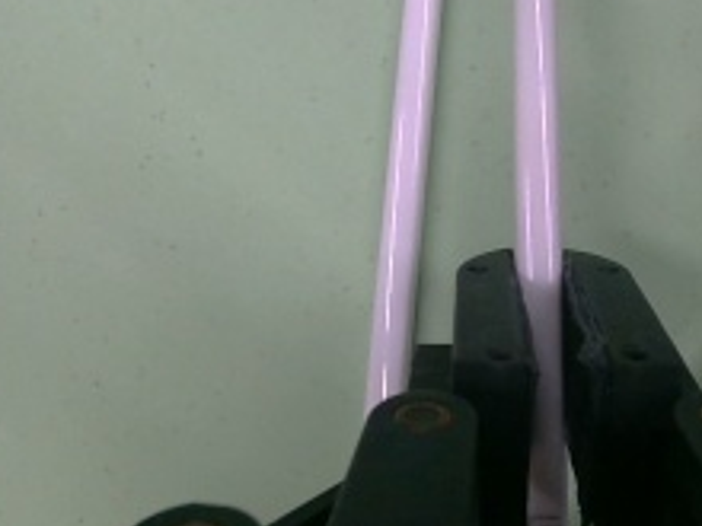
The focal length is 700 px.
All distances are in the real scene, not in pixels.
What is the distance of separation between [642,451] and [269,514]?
0.262 feet

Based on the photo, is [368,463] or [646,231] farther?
[646,231]

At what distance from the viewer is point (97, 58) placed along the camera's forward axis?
0.13 m

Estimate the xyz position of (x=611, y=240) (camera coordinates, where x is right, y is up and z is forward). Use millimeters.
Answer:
(43, 4, 110)

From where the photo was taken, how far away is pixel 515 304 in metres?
0.08

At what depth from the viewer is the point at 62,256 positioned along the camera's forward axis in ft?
0.44

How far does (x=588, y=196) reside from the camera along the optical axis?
0.359 feet

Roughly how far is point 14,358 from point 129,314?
2.4 centimetres

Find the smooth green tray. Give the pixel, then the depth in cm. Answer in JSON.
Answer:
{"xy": [90, 205], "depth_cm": 13.3}

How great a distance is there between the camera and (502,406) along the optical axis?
0.239ft

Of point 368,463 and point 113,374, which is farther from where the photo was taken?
point 113,374

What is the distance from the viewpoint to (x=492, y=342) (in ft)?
0.25

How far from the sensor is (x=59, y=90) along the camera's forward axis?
132 millimetres

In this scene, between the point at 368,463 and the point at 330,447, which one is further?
the point at 330,447

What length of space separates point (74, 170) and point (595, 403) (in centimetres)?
10.1

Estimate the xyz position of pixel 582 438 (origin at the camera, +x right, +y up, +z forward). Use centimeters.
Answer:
(2.6, -2.0, 7.5)

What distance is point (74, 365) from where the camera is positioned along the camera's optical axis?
0.14 metres

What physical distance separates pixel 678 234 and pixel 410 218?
0.147 ft
